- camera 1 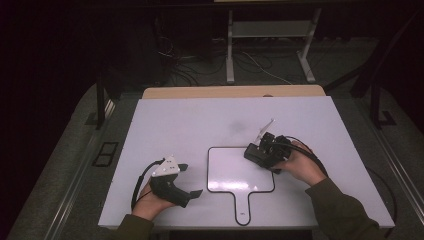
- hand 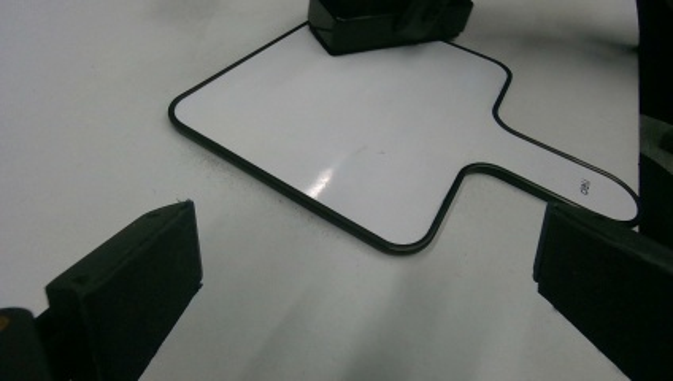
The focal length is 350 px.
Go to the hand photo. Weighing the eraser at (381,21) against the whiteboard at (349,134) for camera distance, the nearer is the whiteboard.
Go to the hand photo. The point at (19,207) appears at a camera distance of 6.1 inches.
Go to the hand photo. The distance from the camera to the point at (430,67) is 10.1 inches.
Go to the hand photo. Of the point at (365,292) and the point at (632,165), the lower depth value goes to the point at (365,292).
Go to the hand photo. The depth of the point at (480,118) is 8.8 inches.
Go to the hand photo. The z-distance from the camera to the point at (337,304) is 5.6 inches.
